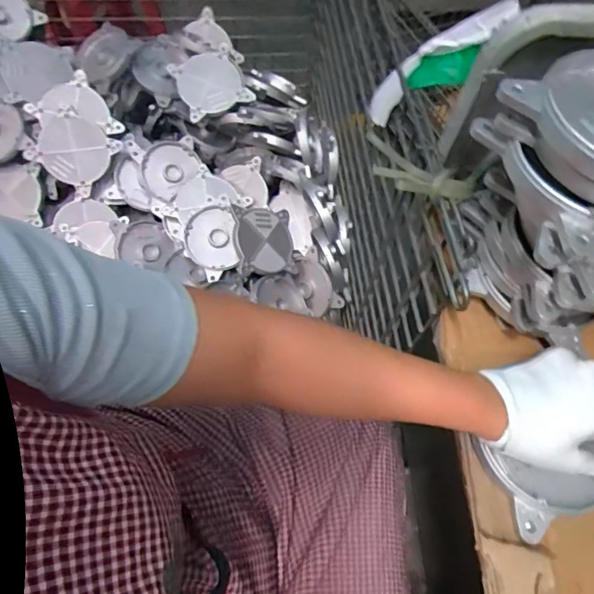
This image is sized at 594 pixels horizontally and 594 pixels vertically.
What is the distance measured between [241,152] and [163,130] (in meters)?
0.189

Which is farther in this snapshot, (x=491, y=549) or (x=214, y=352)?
(x=491, y=549)

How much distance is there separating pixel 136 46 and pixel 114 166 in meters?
0.261

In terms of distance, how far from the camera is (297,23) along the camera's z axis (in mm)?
1164

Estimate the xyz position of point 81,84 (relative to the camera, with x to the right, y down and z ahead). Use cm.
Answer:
(-43.3, -42.7, 92.7)

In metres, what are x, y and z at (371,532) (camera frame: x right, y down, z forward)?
(0.097, 0.306, 0.603)

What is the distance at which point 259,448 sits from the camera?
0.560 metres

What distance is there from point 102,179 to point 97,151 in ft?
0.273

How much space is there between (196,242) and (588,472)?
75.7 centimetres

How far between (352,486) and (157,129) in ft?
2.962

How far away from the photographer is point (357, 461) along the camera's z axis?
0.620 metres

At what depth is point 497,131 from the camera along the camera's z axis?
1.276ft

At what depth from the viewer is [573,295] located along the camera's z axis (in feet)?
1.317

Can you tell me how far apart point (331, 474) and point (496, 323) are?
11.03 inches

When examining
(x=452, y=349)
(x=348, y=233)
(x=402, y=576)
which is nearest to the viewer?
(x=452, y=349)

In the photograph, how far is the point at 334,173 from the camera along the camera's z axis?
1016 mm

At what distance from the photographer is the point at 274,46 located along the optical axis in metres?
1.221

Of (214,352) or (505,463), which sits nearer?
(214,352)

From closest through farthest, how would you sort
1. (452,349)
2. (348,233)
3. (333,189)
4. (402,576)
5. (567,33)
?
(567,33) → (452,349) → (402,576) → (348,233) → (333,189)

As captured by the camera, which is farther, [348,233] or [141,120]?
[141,120]

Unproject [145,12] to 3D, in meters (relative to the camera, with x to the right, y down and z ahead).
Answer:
(-0.359, -0.671, 1.092)

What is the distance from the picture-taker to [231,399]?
0.360m

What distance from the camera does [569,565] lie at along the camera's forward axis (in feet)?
1.297
